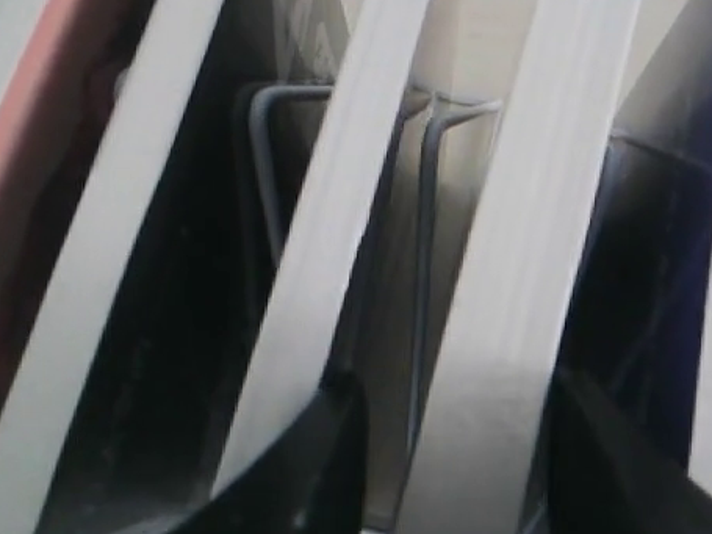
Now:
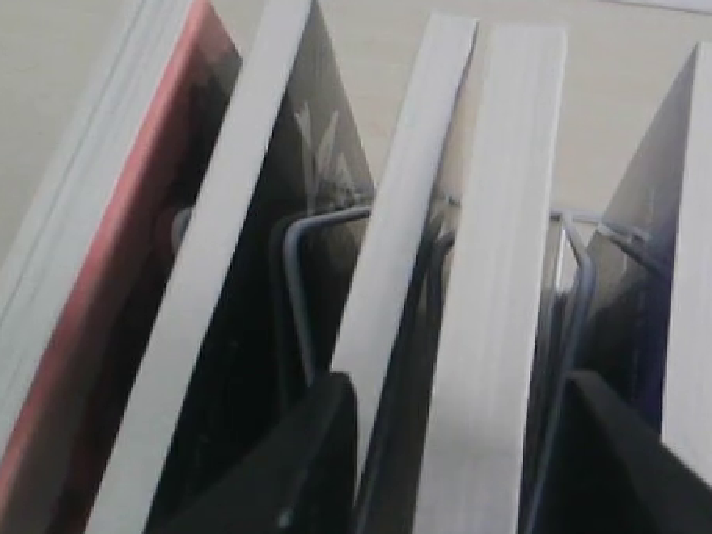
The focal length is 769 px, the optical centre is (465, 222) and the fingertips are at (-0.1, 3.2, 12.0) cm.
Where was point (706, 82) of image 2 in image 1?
out of view
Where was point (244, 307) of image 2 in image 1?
[197, 187]
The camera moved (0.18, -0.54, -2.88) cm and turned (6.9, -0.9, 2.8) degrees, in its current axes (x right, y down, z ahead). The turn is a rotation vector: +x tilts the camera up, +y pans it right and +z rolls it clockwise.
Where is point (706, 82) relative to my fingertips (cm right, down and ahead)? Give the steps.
Same point in image 1: out of view, so can't triangulate
Estimated depth ≈ 17.0 cm
Right of the camera = (x - centre x) · depth / focal length = (706 - 465) · 17.0 / 769 = 5.3 cm
Down from the camera = (y - centre y) · depth / focal length = (82 - 222) · 17.0 / 769 = -3.1 cm
Offset = (right, down, depth) - fingertips = (5.3, -3.1, 17.0) - (-0.1, 3.2, 12.0) = (5.4, -6.3, 5.0) cm
Between the fingers? no
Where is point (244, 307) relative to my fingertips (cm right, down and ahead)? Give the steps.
Same point in image 1: (197, 187)
Lens distortion: small
Without the rotation = (197, 187) rotated by (-6.9, 0.9, -2.8) degrees = (211, 292)
Parallax in x = 211 - 244 = -33 px
Pixels from centre = 211 - 465 = -254 px
Depth = (focal length · move right - pixels from centre · move ahead) / parallax = (769 · 0.18 - (-254) · (-2.88)) / (-33) = (138.42 - 731.52) / (-33) = -593.1 / (-33) = 18.0 cm
Right of the camera = (x - centre x) · depth / focal length = (244 - 465) · 18.0 / 769 = -5.2 cm
Down from the camera = (y - centre y) · depth / focal length = (307 - 222) · 18.0 / 769 = 2.0 cm
Offset = (right, down, depth) - fingertips = (-5.2, 2.0, 18.0) - (-0.1, 3.2, 12.0) = (-5.1, -1.2, 6.0) cm
Between the fingers? no
